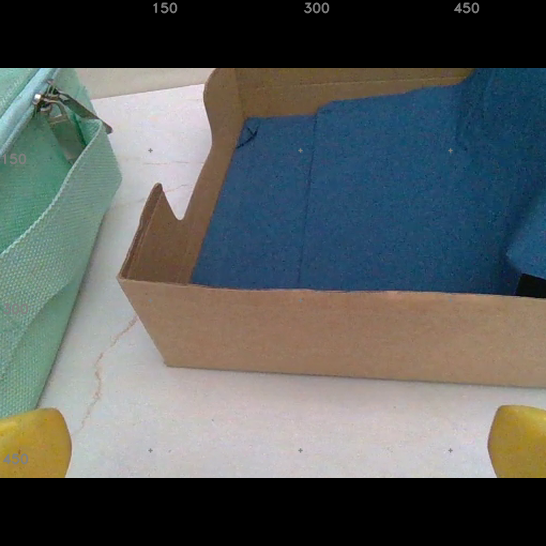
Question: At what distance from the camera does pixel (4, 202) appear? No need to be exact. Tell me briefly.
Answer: 16 cm from the camera.

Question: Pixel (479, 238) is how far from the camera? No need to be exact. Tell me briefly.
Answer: About 20 cm from the camera.

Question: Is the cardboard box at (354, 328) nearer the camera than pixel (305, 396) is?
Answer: Yes

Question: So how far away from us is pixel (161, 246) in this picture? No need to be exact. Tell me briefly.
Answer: The camera is 18 cm from pixel (161, 246).

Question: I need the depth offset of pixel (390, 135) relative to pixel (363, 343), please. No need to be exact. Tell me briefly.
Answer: Just about 12 cm.

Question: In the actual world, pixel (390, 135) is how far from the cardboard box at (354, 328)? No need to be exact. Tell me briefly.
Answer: It's about 17 cm.

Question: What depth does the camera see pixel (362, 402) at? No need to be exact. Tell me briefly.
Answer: Roughly 16 cm from the viewpoint.

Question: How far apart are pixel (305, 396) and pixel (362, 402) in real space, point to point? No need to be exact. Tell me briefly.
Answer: They're about 2 cm apart.

